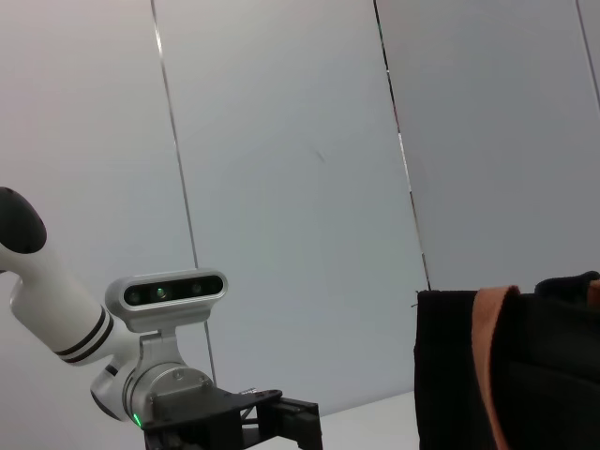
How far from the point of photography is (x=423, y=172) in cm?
99.6

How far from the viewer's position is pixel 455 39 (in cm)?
87.5

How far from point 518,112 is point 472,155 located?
0.11 metres

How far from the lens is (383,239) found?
3.283 feet

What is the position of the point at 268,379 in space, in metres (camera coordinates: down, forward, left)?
(0.246, 0.915, 0.061)

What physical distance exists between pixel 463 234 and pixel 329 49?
39.4 centimetres

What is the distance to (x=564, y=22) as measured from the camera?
2.311 ft

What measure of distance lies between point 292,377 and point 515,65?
578 millimetres

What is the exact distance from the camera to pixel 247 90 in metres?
0.94

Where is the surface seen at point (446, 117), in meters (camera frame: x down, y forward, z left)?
(-0.176, 0.920, -0.226)

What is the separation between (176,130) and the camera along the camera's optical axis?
0.89 meters

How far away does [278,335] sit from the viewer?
925 mm

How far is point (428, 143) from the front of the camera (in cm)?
97.1

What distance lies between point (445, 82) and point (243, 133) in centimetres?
33.5

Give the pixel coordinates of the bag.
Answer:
[512, 370]
